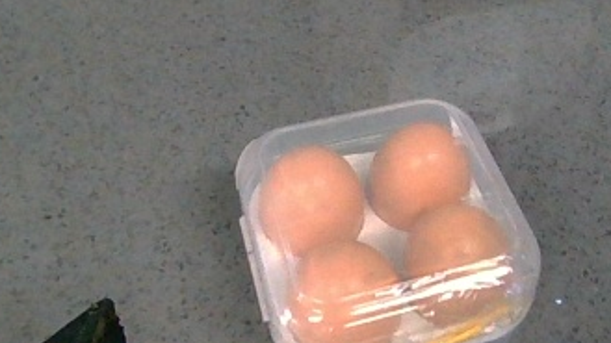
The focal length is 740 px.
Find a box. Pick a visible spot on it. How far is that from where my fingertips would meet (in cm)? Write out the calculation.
Where the fingertips would meet: pixel (422, 330), depth ≈ 10.2 cm
Box: pixel (435, 284), depth ≈ 25.0 cm
Forward = object depth − fingertip depth = 25.0 − 10.2 = 14.8 cm
Right of the fingertips ≈ 1.7 cm
Down from the fingertips ≈ 1.6 cm
Straight-line distance = √(forward² + right² + down²) = √(14.8² + 1.7² + 1.6²) = 15.0 cm
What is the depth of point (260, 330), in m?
0.301
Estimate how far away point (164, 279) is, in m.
0.314
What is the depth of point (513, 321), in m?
0.272
